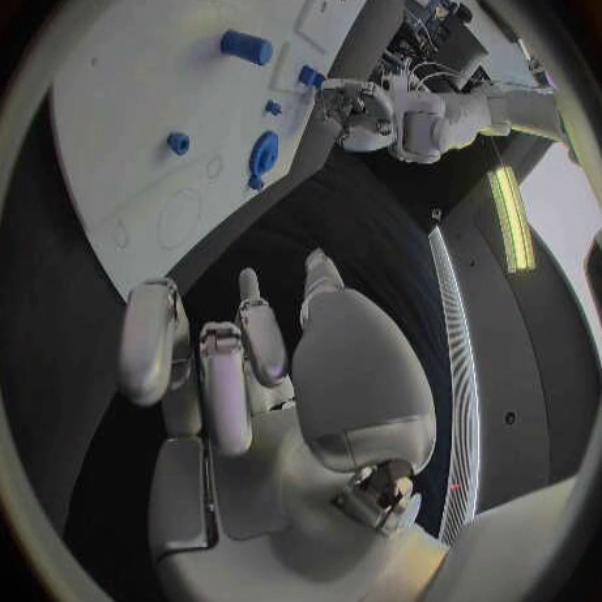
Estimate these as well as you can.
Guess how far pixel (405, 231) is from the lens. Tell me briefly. From the lens, pixel (405, 231) is about 1.64 m away.
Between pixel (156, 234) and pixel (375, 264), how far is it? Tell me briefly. As the crow flies, pixel (375, 264) to pixel (156, 234) is 1.17 m.
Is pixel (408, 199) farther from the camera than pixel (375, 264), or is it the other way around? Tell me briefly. Between pixel (408, 199) and pixel (375, 264), the object deeper in the scene is pixel (408, 199).
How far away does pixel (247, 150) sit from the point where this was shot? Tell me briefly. From the viewpoint of this photo, pixel (247, 150) is 0.21 m away.
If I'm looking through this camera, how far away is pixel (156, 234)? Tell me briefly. The depth of pixel (156, 234) is 0.14 m.
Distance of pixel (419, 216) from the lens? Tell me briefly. In this image, the depth of pixel (419, 216) is roughly 2.05 m.
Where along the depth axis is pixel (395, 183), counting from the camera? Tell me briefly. From the lens, pixel (395, 183) is about 1.96 m away.
